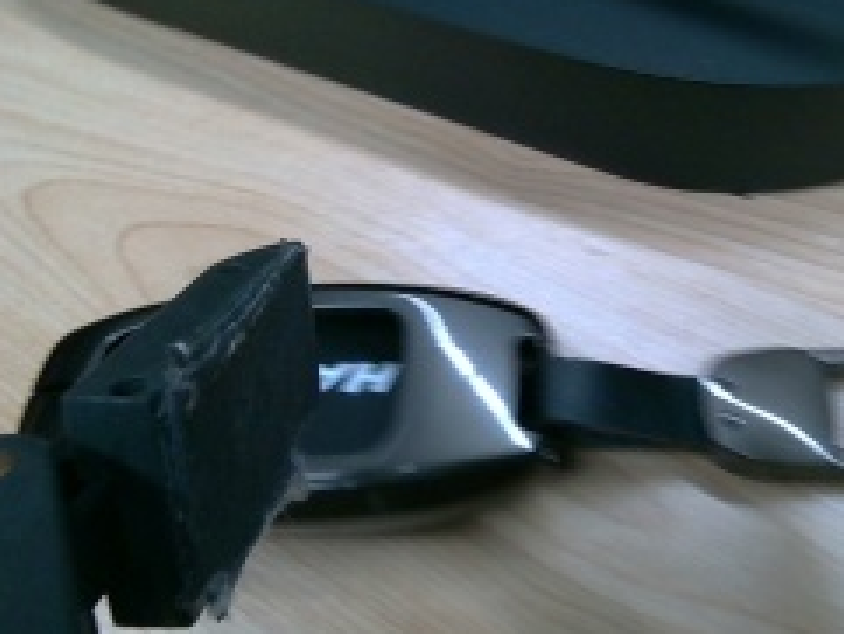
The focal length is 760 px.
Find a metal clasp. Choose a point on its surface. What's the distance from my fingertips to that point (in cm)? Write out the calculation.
Where the fingertips would meet: pixel (598, 303), depth ≈ 11.2 cm
Metal clasp: pixel (768, 387), depth ≈ 12.6 cm
Forward = object depth - fingertip depth = 12.6 - 11.2 = 1.4 cm
Right of the fingertips ≈ 2.9 cm
Down from the fingertips ≈ 1.5 cm
Total distance = sqrt(forward^2 + right^2 + down^2) = sqrt(1.4^2 + 2.9^2 + 1.5^2) = 3.6 cm
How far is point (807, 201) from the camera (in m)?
0.153
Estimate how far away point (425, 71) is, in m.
0.161
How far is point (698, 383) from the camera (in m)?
0.128
